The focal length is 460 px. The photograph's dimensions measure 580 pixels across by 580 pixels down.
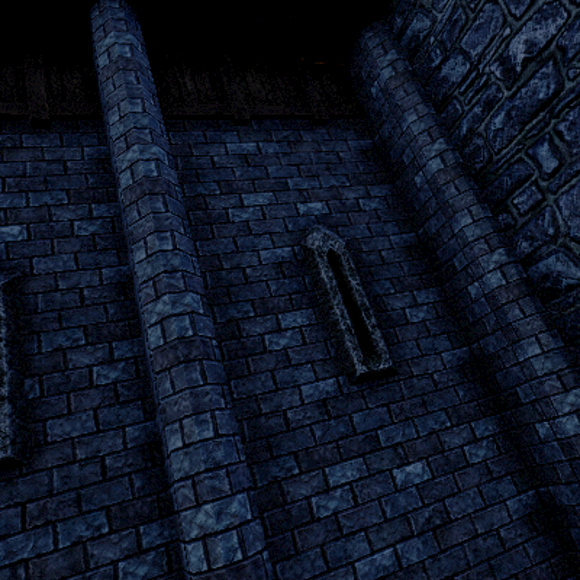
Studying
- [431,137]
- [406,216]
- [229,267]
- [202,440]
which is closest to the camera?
[202,440]

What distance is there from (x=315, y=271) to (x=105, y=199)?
2.31m

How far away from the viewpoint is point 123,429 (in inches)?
149

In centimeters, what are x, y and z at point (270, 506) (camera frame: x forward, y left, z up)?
(387, 17, -179)

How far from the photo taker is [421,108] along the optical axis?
560cm

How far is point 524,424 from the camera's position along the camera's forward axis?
4703 mm

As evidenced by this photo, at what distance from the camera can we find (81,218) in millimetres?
4523

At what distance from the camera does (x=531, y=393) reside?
15.0ft

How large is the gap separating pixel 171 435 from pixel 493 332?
342 cm

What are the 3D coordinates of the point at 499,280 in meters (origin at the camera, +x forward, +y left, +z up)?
(4.80, -2.14, 0.10)

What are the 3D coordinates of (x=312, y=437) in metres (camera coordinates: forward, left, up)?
(4.23, -0.20, -1.33)

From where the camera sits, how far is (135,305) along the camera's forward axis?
14.1ft

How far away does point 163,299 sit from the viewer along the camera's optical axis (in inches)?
139

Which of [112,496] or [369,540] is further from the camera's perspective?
[369,540]

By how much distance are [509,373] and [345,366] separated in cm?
168

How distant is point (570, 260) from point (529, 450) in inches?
75.0

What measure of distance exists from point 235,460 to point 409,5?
5728 mm

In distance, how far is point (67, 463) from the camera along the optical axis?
141 inches

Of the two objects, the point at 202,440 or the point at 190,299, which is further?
the point at 190,299

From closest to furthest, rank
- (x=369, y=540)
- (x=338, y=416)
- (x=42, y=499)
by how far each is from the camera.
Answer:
(x=42, y=499) < (x=369, y=540) < (x=338, y=416)

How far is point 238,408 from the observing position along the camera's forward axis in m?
4.15

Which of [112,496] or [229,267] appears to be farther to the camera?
[229,267]

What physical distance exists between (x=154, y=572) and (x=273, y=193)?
3824 mm
